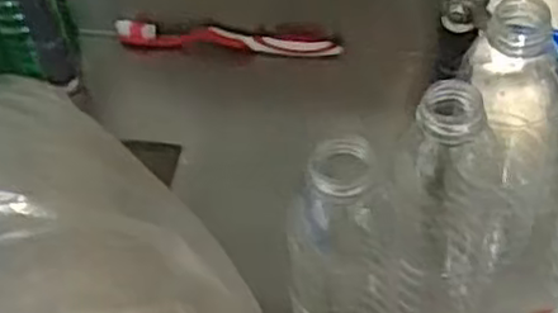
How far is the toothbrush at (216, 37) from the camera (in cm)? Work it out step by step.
Edge pixels: (115, 32), (343, 45)
Actual span parallel to the image plane: about 19.4 cm
Span in pixels = sqrt((343 - 115)^2 + (45 - 32)^2) = 228 px
Focal length: about 850 px
Depth = focal length * actual span / span in pixels = 850 * 19.4 / 228 = 72.3 cm
